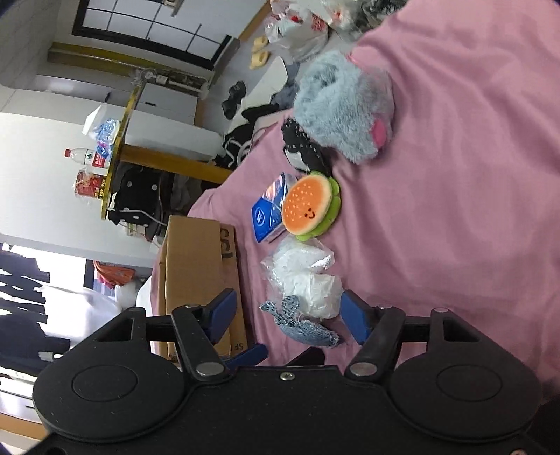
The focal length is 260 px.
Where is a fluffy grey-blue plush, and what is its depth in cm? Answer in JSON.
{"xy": [339, 103], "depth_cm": 17.1}
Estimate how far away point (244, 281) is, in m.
0.346
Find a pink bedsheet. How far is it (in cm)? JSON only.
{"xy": [452, 220], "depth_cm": 14.2}
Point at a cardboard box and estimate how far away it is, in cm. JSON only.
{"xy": [199, 258], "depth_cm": 32.4}
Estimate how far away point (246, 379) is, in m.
0.055
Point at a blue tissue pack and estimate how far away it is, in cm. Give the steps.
Position in the image: (267, 225)
Edge pixels: (262, 241), (279, 175)
Size in the image = sqrt((279 - 262)^2 + (241 - 175)^2) = 68 px
Actual size: about 7.7 cm
Depth = focal length * actual size / size in the image = 260 * 7.7 / 68 = 29.4 cm
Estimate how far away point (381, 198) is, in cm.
19.1
